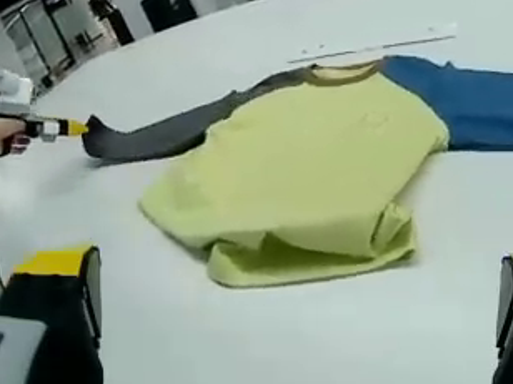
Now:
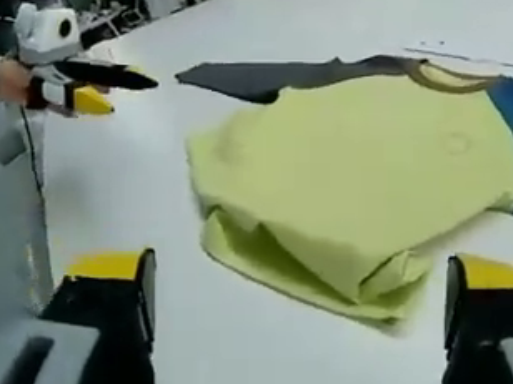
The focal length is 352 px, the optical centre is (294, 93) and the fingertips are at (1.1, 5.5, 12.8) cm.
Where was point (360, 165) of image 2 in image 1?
[310, 163]
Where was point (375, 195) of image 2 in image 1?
[337, 179]
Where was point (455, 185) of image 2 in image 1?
[395, 147]
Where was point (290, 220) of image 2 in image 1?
[285, 221]
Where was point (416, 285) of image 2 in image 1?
[409, 223]
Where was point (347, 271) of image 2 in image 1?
[356, 237]
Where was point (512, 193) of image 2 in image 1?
[441, 136]
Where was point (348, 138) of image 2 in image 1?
[286, 148]
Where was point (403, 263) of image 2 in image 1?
[394, 211]
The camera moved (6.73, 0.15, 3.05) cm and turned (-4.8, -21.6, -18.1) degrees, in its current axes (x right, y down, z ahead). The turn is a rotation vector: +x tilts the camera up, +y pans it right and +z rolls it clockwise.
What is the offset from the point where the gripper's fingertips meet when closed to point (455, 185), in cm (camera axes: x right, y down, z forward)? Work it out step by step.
In image 1: (395, 147)
Lens distortion: too large to triangulate
Estimated depth ≈ 24.5 cm
Right of the camera ≈ 12.4 cm
Down from the camera ≈ 7.1 cm
From the fingertips = (right, down, depth) − fingertips = (12.4, 7.1, 24.5) − (1.1, 5.5, 12.8) = (11.3, 1.6, 11.7) cm
Between the fingers? no
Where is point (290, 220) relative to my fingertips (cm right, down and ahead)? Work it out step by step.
In image 1: (285, 221)
Lens distortion: small
With the camera's turn undone = (285, 221) rotated by (4.8, 21.6, 18.1) degrees = (382, 205)
Parallax in x = 382 − 290 = 92 px
Pixels from centre = 382 − 294 = 88 px
Depth = (focal length × move right − pixels from centre × move ahead) / parallax = (352 × 6.73 − 88 × 3.05) / 92 = (2368.96 − 268.4) / 92 = 2100.56 / 92 = 22.8 cm
Right of the camera ≈ -0.3 cm
Down from the camera ≈ 8.7 cm
From the fingertips = (right, down, depth) − fingertips = (-0.3, 8.7, 22.8) − (1.1, 5.5, 12.8) = (-1.4, 3.2, 10.0) cm
Between the fingers? no
